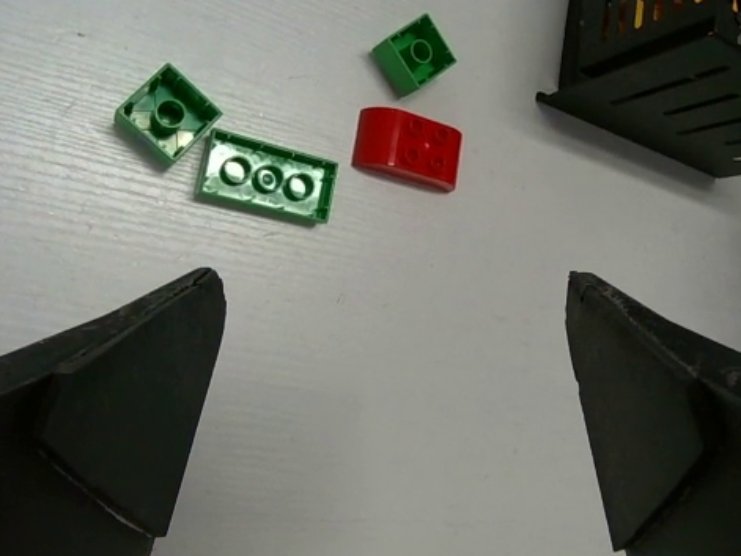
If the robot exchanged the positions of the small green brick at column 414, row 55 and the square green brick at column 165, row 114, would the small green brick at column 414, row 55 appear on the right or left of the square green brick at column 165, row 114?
left

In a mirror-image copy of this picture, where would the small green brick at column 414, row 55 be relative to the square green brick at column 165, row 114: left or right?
left

